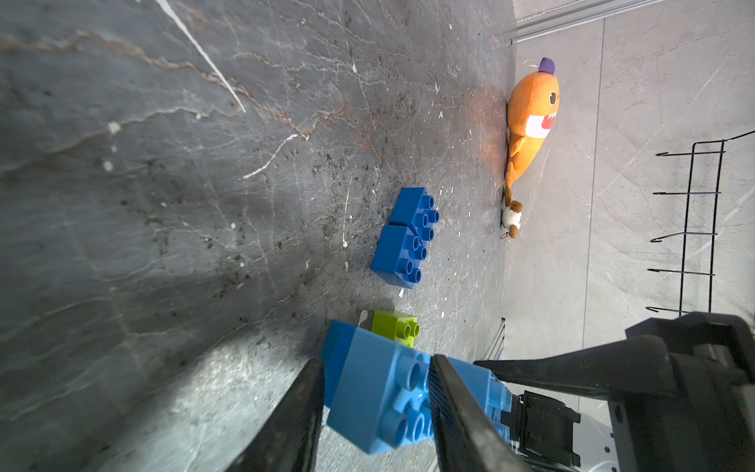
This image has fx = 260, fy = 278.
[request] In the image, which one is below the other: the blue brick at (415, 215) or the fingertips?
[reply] the fingertips
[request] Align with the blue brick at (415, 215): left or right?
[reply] right
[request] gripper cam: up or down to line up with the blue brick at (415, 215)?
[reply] up
